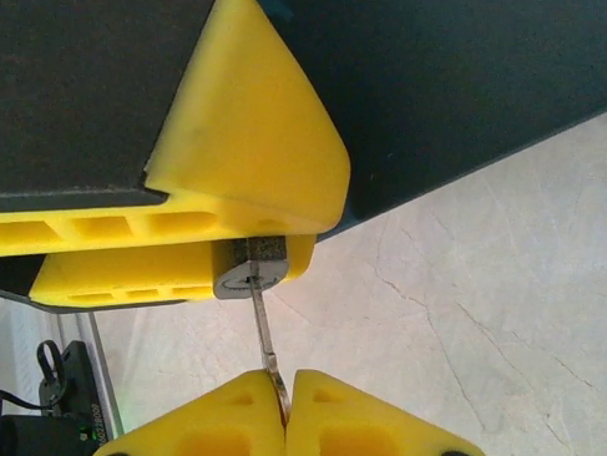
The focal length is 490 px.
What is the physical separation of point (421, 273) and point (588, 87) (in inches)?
7.37

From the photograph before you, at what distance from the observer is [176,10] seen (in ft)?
0.22

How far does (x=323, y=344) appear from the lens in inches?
10.89

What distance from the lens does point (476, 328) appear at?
0.23 m

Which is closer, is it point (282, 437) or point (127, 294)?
point (282, 437)

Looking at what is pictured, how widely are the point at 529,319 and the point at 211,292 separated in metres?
0.16

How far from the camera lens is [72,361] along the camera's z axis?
0.42 metres

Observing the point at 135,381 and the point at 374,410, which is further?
the point at 135,381

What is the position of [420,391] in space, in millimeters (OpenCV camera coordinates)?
(55, 77, 235)

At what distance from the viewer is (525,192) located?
23.2 centimetres

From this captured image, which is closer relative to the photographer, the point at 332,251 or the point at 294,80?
the point at 294,80

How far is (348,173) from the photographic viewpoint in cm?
9.0

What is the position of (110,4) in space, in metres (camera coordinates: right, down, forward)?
(-0.027, -0.031, 0.066)

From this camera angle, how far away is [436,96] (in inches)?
3.32

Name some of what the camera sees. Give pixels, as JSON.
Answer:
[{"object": "key", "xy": [267, 344]}]

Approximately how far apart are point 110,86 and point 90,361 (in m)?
0.41

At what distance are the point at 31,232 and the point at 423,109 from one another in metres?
0.07

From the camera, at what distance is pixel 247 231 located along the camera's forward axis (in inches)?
3.19
